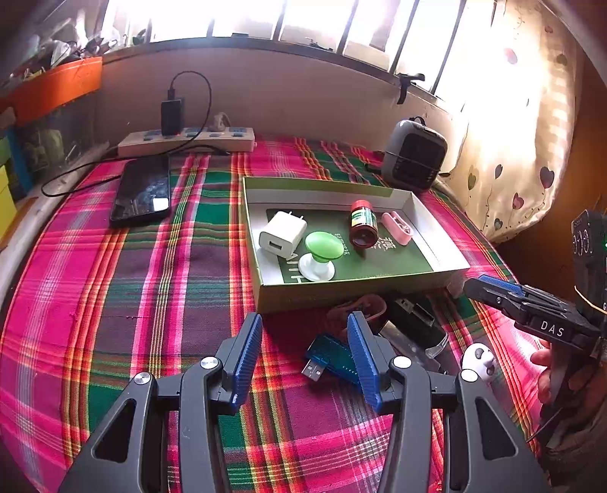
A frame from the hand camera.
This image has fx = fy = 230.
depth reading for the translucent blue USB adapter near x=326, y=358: 0.146 metres
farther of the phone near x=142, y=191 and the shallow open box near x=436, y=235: The shallow open box
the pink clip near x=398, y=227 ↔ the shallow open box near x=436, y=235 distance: 0.062 metres
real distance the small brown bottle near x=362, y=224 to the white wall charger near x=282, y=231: 0.083 metres
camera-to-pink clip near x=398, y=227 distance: 0.271 metres
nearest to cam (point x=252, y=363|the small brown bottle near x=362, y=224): Point x=252, y=363
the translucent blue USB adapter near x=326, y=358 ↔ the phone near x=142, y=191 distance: 0.270 metres
